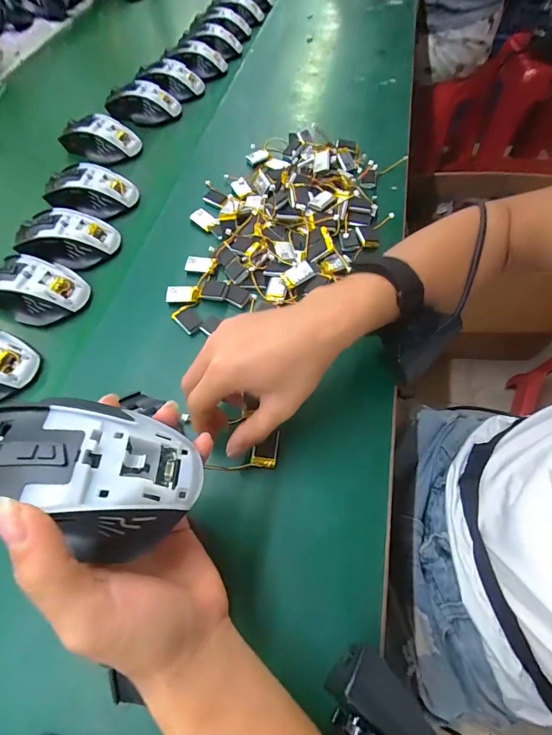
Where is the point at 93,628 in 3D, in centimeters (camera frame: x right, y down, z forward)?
(-7.2, 10.3, 15.0)

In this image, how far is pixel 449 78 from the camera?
4.306 ft

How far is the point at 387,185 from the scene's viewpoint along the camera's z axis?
0.507m

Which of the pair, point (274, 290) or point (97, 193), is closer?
point (274, 290)

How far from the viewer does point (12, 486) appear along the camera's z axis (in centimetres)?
16.5

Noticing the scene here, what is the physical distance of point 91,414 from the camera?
18.8cm

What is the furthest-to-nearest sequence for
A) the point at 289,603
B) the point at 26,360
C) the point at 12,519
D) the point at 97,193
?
the point at 97,193
the point at 26,360
the point at 289,603
the point at 12,519

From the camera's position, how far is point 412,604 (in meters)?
0.377

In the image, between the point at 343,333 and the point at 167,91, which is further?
the point at 167,91

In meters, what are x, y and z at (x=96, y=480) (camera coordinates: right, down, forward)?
(-0.082, 0.051, 0.173)

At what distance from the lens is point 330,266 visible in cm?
42.0

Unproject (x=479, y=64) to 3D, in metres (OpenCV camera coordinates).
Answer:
(0.684, -1.022, 1.284)

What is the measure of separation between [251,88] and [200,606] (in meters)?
0.721

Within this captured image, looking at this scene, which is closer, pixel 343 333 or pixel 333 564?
pixel 343 333

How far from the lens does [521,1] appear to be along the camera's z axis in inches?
60.44

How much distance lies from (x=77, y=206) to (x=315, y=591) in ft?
1.637

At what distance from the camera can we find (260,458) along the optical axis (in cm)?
31.3

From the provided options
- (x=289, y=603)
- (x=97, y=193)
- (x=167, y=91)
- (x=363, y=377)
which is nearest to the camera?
(x=289, y=603)

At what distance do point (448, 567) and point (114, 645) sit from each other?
34.7 centimetres

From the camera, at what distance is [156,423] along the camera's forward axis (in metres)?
0.209

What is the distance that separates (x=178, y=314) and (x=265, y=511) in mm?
207

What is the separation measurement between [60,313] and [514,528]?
46.6 cm

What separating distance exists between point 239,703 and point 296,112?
729mm
